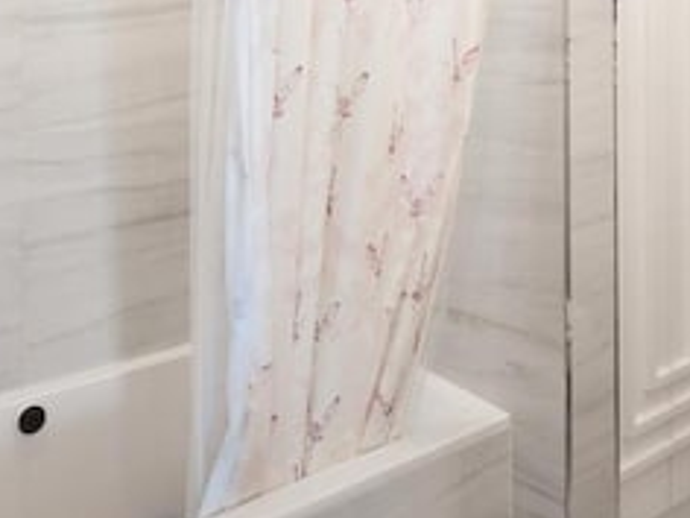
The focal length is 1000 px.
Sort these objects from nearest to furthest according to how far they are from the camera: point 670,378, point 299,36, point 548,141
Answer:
point 299,36 < point 548,141 < point 670,378

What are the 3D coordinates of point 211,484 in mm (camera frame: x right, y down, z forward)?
(-251, 420, 1968)

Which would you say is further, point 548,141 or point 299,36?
point 548,141

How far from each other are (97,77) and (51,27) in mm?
172

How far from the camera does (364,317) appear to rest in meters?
2.08

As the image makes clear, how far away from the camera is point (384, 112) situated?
198 centimetres

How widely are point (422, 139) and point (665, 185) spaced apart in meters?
0.93

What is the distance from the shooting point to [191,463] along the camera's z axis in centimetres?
199

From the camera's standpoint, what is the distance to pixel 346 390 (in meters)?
2.11

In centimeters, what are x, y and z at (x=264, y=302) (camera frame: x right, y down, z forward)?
(-15, 8, 190)

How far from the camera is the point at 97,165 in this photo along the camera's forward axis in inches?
103

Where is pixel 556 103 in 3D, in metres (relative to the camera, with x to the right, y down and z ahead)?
(0.48, -0.35, 2.21)

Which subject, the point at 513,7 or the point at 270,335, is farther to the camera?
the point at 513,7

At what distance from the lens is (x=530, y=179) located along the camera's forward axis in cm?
230

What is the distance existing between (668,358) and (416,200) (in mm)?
1075

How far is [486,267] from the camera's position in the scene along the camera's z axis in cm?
243

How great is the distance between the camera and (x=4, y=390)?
2573 millimetres

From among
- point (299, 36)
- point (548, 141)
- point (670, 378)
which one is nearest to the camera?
point (299, 36)

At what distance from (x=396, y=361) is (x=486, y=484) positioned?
0.41 meters

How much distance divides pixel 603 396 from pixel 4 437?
4.76ft

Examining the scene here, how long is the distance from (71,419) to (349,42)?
131 centimetres

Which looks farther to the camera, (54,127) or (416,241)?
(54,127)

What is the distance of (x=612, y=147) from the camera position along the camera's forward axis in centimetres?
230
